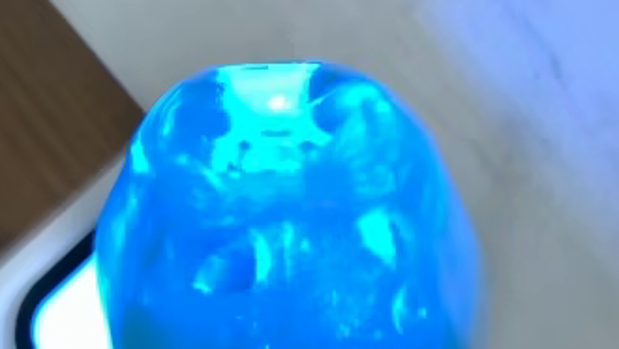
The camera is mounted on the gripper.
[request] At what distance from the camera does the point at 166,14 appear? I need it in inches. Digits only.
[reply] 8.1
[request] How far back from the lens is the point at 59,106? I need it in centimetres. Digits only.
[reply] 22.6
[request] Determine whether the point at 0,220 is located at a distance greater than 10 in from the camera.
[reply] nope
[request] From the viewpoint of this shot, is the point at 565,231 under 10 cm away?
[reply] nope
